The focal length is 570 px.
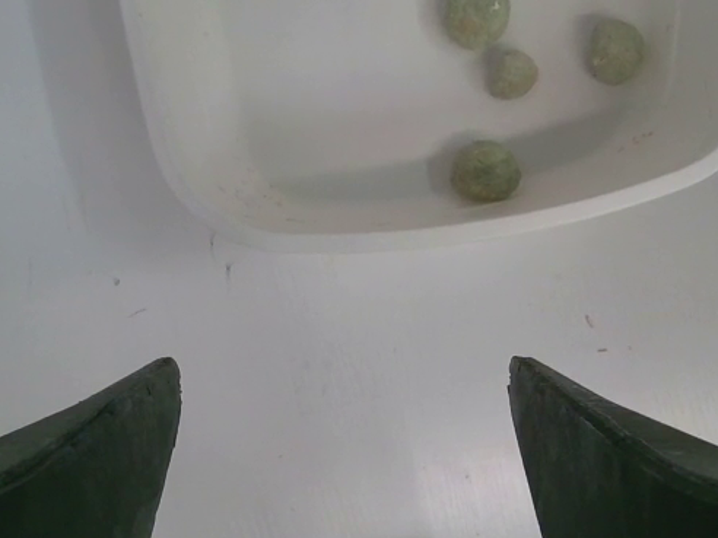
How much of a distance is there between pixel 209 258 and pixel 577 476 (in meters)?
0.260

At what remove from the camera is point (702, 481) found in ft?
0.225

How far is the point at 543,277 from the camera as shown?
32.1 centimetres

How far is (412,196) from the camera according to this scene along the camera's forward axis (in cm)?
32.3

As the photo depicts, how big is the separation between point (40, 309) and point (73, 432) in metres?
0.274

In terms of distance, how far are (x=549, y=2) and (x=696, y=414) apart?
24.6 centimetres

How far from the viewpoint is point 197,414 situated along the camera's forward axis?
325 mm

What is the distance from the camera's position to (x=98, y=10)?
0.332 metres

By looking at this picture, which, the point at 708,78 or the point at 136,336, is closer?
the point at 708,78

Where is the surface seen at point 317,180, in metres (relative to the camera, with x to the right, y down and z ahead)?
(-0.024, -0.050, 0.325)

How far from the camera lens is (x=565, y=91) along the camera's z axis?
32.2cm

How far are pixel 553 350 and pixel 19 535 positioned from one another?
0.292 m

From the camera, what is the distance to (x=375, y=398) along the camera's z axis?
0.322m

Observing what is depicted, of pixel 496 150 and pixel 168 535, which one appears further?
pixel 168 535

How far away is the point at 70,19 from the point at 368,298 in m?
0.236

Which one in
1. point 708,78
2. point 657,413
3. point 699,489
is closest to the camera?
point 699,489

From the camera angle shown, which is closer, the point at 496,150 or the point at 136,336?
the point at 496,150

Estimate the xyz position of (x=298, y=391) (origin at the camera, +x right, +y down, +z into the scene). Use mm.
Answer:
(-35, 71, 324)

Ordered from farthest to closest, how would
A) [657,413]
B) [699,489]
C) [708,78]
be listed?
[657,413]
[708,78]
[699,489]

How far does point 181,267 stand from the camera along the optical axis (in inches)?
12.87

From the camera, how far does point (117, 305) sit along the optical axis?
1.074 feet

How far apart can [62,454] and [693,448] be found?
0.322 ft

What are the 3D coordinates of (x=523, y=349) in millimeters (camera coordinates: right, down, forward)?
(93, 46, 321)
